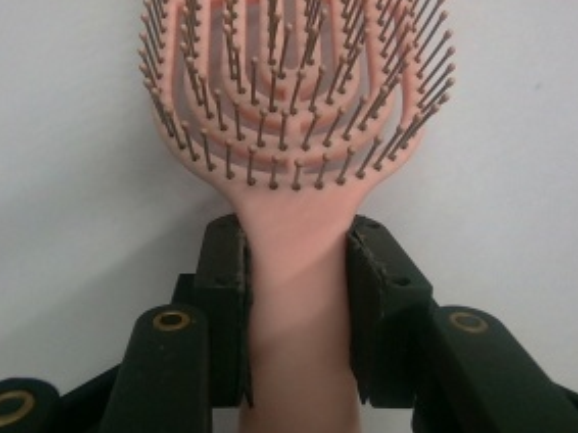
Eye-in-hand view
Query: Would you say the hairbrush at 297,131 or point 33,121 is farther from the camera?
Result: point 33,121
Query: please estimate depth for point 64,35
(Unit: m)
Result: approx. 0.143 meters
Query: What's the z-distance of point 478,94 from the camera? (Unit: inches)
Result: approx. 6.0 inches
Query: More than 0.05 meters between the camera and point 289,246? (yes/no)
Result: yes
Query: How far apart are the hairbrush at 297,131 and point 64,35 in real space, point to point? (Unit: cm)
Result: approx. 10.1 centimeters
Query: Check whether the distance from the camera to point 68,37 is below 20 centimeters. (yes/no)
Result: yes
